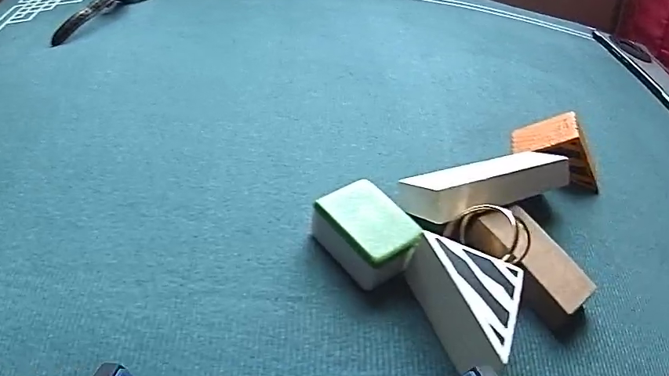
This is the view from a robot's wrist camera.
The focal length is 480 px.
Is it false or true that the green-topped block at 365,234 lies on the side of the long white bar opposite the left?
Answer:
False.
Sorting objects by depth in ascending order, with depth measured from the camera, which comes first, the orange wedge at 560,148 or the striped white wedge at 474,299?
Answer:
The striped white wedge.
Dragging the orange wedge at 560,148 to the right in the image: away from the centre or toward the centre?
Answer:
Away from the centre.
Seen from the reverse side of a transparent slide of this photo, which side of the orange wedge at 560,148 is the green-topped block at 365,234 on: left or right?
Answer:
Right.
